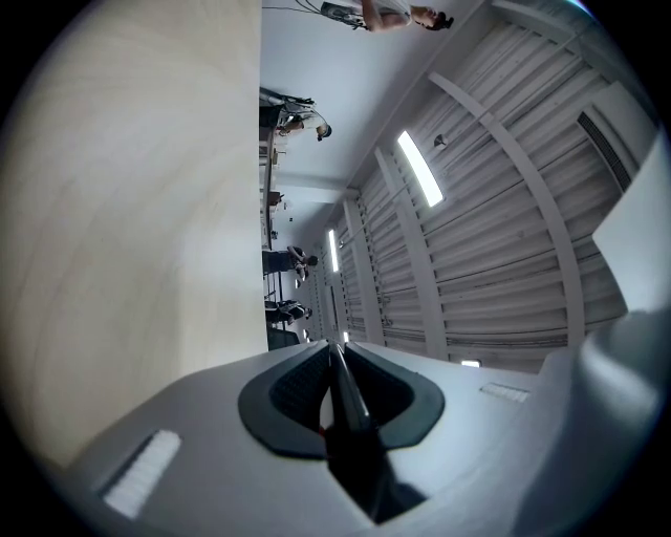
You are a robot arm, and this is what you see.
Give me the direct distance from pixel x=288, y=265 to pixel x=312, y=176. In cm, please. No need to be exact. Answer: approx. 237 centimeters
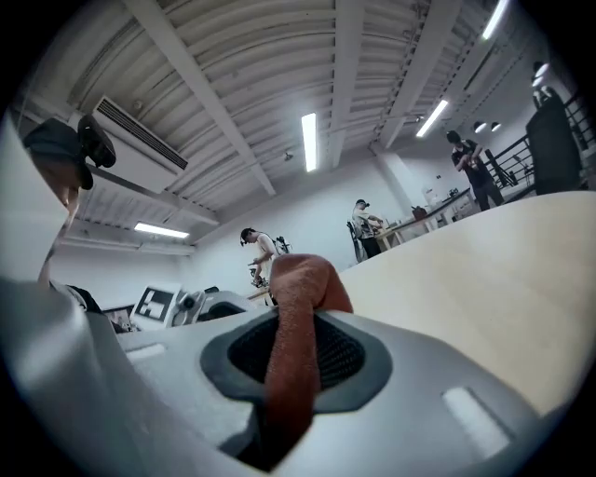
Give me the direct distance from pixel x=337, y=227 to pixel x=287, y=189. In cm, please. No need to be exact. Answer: approx. 165 centimeters
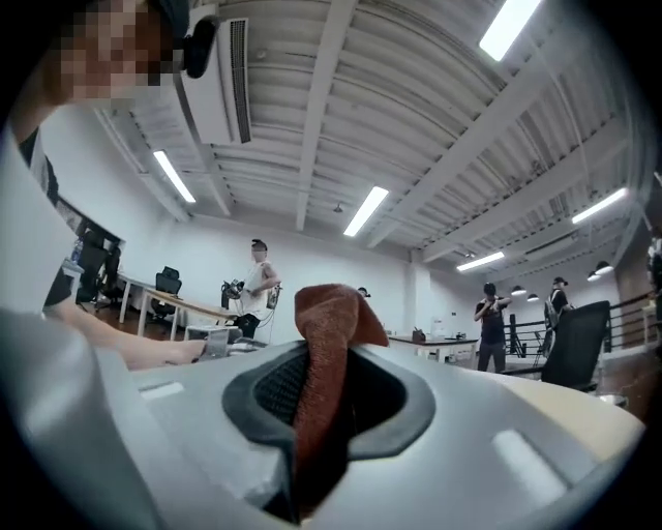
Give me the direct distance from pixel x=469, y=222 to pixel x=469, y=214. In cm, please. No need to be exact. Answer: approx. 24 centimeters
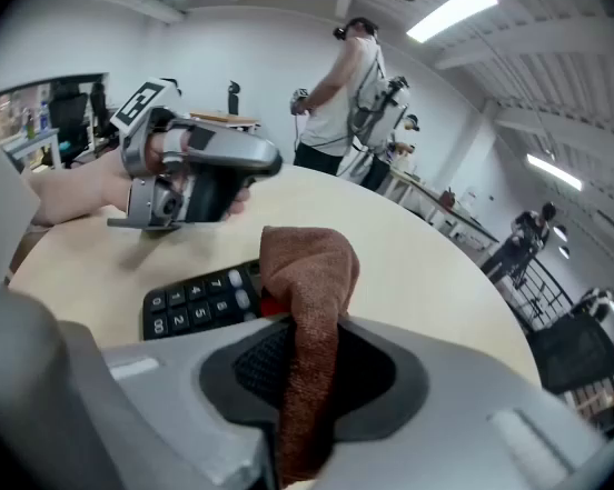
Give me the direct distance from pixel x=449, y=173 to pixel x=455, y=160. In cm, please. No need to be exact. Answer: approx. 30 centimeters
